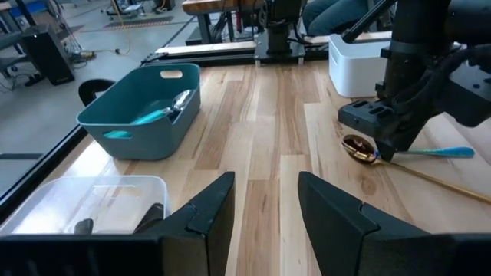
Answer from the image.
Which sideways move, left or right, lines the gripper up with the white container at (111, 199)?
Left.

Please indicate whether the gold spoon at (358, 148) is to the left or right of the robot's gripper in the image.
Right.

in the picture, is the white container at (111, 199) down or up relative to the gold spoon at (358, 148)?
Down.

